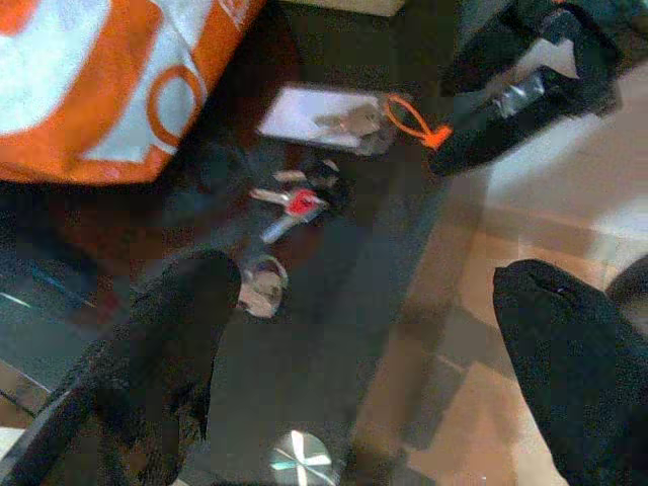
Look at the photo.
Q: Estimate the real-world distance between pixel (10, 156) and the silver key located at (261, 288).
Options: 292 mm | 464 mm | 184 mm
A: 184 mm
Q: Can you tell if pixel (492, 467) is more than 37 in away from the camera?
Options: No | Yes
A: No
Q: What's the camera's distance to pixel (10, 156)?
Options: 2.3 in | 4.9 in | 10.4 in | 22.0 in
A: 10.4 in
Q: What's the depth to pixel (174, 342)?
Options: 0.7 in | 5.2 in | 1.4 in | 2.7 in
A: 2.7 in
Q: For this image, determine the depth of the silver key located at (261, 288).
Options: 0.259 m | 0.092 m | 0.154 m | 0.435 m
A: 0.259 m
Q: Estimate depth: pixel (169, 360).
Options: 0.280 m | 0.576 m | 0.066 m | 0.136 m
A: 0.066 m
